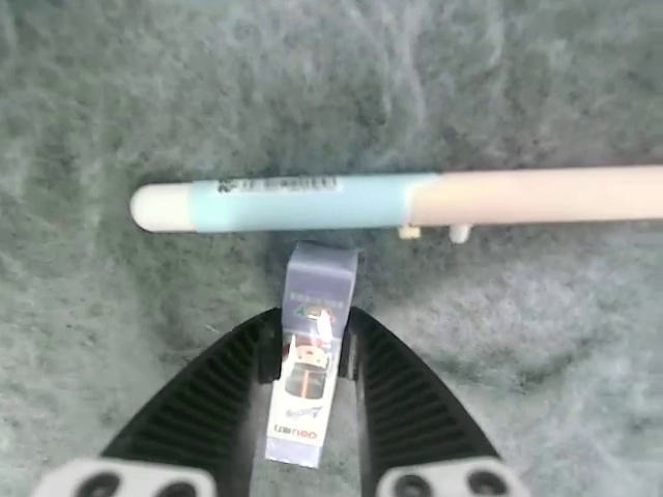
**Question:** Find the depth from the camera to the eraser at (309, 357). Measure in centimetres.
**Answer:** Approx. 12.3 cm.

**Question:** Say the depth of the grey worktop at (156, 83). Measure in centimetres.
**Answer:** Approx. 10.6 cm.

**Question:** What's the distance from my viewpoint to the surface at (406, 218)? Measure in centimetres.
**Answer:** Approx. 10.9 cm.

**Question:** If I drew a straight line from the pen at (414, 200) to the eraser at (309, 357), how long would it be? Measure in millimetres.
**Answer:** Approx. 50 mm.

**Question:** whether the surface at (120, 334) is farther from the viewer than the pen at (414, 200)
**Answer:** Yep.

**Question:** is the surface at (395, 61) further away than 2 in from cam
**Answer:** Yep.

